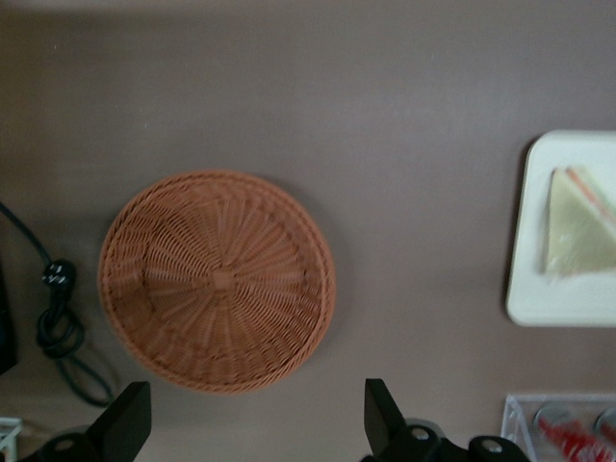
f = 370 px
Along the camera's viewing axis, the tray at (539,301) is 0.527 meters out.
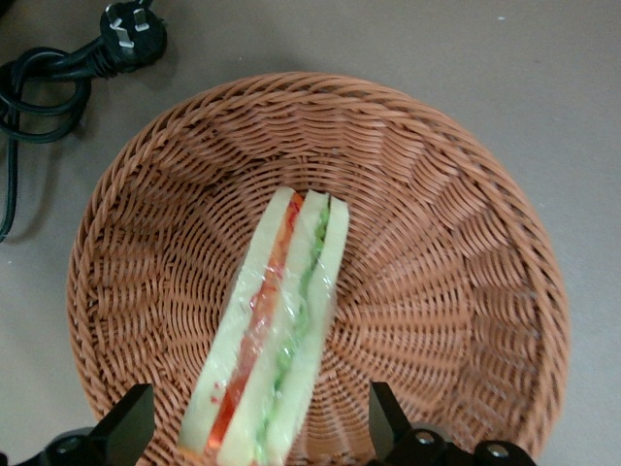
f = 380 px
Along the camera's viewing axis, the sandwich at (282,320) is 0.177 meters out.
